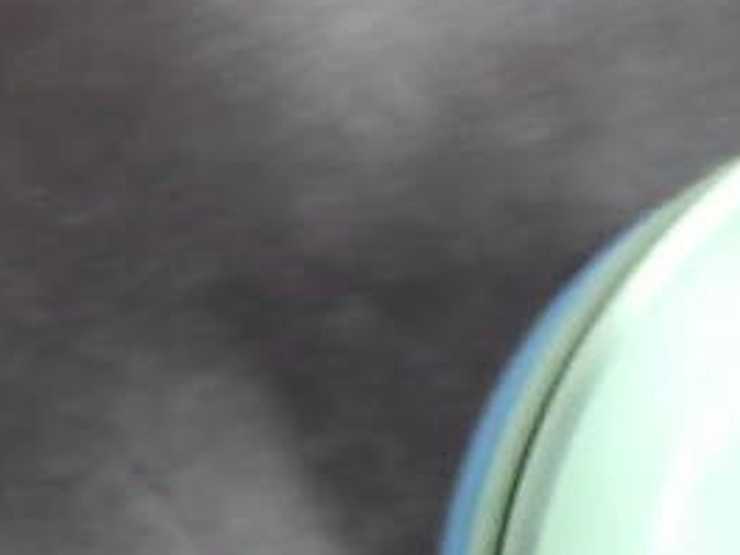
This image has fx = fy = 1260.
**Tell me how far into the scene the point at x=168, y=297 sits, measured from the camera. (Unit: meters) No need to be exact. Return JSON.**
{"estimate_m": 0.22}

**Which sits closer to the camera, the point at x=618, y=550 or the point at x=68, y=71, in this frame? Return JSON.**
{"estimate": "point at x=618, y=550"}

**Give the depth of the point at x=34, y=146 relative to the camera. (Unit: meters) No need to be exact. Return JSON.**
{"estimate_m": 0.22}

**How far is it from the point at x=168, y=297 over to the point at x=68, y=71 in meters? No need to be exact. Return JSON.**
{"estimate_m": 0.04}

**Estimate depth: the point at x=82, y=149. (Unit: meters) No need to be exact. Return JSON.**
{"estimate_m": 0.22}

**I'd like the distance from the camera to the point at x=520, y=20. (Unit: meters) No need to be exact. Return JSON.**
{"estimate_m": 0.23}

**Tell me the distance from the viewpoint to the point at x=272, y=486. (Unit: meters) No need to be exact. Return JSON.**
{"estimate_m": 0.21}

